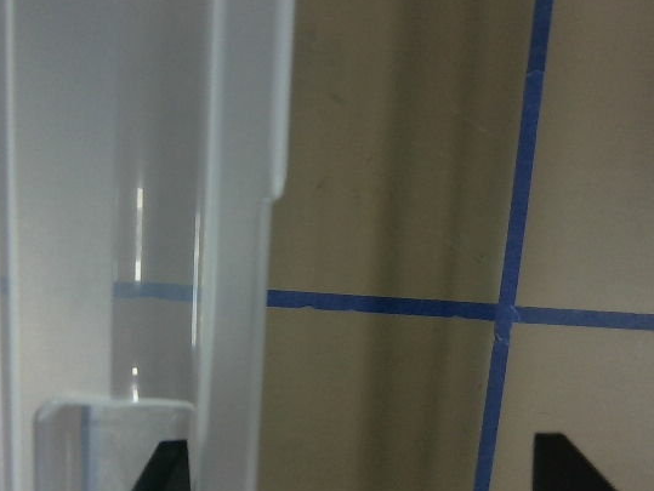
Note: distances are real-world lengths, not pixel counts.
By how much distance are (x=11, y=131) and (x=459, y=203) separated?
24.7cm

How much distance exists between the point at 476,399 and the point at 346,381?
7.9 cm

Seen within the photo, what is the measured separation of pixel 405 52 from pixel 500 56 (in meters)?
0.052

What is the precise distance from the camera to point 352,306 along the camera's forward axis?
1.067 feet

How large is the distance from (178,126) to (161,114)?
0.43 inches

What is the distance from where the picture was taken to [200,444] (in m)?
0.332

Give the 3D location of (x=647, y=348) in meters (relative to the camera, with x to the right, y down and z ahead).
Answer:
(0.191, 0.062, 0.339)

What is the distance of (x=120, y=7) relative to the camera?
292 millimetres

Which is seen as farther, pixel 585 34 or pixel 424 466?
pixel 424 466

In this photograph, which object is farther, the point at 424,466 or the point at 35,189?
the point at 424,466

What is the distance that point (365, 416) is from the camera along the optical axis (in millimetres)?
336

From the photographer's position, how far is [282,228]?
1.036 ft

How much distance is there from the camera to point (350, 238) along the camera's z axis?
319 mm

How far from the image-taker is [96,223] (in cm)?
30.9

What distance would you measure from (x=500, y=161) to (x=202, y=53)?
17.3 centimetres

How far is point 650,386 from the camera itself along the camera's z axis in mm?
343

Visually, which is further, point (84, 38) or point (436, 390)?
point (436, 390)

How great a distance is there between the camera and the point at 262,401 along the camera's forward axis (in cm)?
33.1

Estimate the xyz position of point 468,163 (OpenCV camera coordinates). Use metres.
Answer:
(0.079, -0.046, 0.316)

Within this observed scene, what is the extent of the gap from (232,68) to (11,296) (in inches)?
6.93

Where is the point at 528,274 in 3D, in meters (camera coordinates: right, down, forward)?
(0.116, 0.017, 0.328)
